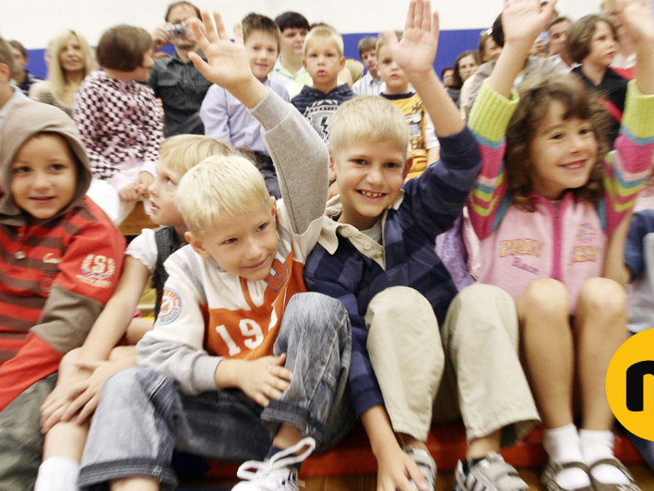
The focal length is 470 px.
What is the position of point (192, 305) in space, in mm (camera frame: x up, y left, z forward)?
(-119, 265, 931)

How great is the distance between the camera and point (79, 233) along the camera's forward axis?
1074mm

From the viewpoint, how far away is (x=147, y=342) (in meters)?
0.91

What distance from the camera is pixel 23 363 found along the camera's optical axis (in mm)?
949

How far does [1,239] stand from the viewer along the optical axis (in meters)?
1.08

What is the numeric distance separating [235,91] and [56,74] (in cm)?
194

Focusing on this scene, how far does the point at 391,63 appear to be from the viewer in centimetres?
219

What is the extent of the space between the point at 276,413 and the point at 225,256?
304mm

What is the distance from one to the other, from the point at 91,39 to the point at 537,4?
5.21 metres

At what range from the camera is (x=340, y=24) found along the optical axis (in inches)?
198

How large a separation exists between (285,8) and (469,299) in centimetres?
487

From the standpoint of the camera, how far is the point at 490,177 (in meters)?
0.99

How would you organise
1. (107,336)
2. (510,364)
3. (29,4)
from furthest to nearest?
(29,4) → (107,336) → (510,364)

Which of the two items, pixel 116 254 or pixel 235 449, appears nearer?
pixel 235 449

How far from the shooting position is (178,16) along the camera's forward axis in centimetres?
270

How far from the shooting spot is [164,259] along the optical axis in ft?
3.75

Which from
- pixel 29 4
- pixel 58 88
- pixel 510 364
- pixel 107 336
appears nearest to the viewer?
pixel 510 364

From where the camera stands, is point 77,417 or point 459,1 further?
point 459,1

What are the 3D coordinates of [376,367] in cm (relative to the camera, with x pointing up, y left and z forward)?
(-22, -9, 85)

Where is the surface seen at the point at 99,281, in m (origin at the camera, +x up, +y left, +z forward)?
(-0.08, 0.50, 1.05)

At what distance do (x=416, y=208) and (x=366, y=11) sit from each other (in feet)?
15.2

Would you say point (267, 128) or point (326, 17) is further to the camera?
point (326, 17)

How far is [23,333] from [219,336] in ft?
1.52
